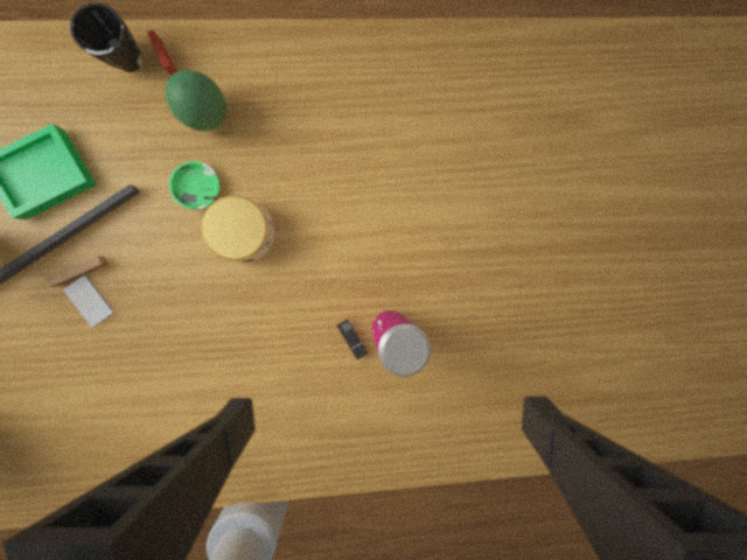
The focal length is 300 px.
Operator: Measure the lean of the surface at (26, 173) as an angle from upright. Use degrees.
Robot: 90
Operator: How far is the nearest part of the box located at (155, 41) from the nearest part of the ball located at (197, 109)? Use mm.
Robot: 34
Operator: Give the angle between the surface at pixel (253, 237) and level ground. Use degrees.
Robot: 0
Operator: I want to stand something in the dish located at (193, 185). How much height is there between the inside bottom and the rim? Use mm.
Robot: 8
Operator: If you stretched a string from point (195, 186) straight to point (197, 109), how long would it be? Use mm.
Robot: 98
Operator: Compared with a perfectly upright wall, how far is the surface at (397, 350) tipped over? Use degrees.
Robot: 90
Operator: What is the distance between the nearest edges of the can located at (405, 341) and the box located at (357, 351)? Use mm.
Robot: 18
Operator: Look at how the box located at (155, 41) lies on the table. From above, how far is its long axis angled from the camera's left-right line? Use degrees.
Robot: 65
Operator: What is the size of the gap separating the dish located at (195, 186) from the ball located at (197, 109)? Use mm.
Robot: 38
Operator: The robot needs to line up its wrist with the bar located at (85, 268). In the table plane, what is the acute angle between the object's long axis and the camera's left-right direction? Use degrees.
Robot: 25
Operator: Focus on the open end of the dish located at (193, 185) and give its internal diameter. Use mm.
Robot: 58
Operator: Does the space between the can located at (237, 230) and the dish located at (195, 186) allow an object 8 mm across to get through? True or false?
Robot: True
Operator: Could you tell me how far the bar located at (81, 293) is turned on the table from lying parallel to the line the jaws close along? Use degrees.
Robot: 56
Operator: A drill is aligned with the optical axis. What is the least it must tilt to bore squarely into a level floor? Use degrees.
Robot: 4
